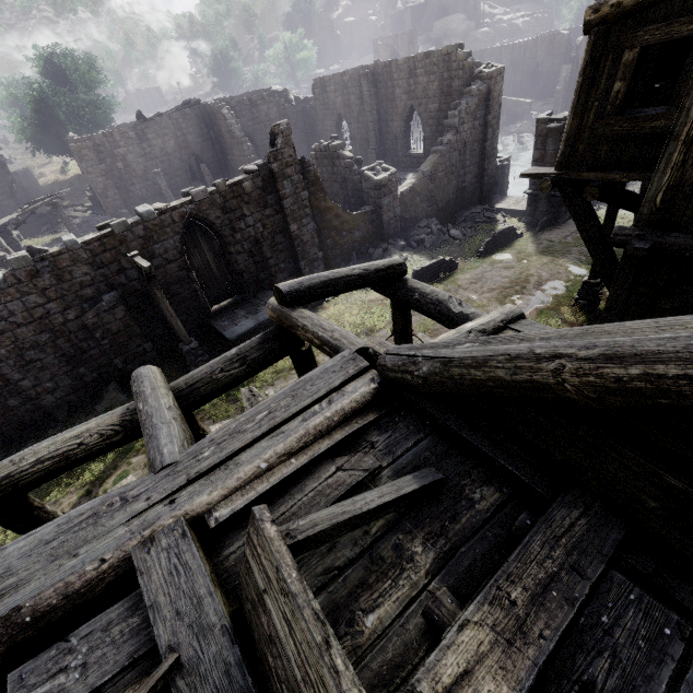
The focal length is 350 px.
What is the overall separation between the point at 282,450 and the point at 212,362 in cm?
288

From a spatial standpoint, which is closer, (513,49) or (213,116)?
(213,116)

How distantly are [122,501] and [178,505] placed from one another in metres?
0.53

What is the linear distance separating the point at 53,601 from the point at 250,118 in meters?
37.0

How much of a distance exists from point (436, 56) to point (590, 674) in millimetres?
28827

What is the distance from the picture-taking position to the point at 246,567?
2151 millimetres

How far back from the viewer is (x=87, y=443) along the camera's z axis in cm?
457

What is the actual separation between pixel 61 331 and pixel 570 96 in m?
58.7

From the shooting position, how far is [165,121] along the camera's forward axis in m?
27.6

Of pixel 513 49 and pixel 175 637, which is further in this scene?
pixel 513 49

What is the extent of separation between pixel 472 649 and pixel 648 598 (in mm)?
1001

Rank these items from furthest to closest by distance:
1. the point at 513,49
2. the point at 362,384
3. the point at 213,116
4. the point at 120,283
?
the point at 513,49 > the point at 213,116 > the point at 120,283 > the point at 362,384

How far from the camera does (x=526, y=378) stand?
199 centimetres

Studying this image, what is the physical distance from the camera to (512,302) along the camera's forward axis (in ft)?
44.9

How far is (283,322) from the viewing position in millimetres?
5279

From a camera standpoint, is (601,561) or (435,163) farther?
(435,163)

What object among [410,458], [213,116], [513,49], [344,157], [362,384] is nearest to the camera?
[410,458]

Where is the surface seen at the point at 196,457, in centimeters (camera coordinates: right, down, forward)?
(-133, 98, 308)

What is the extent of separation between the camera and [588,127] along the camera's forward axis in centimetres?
691

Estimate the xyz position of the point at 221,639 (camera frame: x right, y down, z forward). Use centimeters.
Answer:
(-74, 175, 208)

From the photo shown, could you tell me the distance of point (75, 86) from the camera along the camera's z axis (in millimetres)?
42416

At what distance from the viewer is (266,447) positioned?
3.03 m

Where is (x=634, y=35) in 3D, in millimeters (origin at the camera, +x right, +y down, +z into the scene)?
(4756, -5129, 5791)
